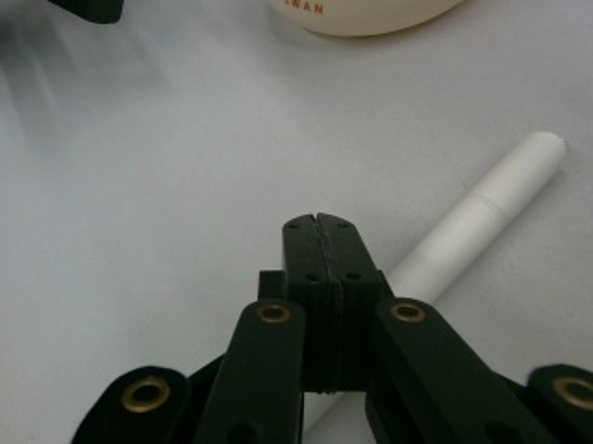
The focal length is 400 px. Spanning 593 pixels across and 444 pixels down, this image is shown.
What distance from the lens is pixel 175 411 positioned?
0.051m

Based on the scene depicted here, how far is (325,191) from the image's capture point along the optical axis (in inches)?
5.19

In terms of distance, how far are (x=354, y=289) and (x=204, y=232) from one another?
2.95 inches

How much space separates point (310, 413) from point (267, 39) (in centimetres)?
14.8

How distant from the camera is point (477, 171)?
0.400 feet

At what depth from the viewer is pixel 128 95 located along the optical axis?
18.1 centimetres

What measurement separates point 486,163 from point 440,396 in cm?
9.0

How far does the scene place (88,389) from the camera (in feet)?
0.399

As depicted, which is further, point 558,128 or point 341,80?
point 341,80

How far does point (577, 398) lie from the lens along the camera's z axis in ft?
0.177

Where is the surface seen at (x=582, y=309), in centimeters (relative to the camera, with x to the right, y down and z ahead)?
(6.9, 2.1, 9.9)

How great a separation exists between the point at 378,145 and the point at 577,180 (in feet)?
0.185

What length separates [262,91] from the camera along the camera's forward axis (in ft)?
0.524

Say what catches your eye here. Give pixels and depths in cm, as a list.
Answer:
- pen (482, 217): 11.1 cm

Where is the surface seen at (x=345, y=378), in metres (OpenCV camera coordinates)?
(0.009, 0.030, 0.077)

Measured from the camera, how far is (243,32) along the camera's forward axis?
0.588ft

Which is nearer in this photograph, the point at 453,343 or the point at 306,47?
the point at 453,343

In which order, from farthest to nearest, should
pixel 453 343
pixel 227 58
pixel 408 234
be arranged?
1. pixel 227 58
2. pixel 408 234
3. pixel 453 343
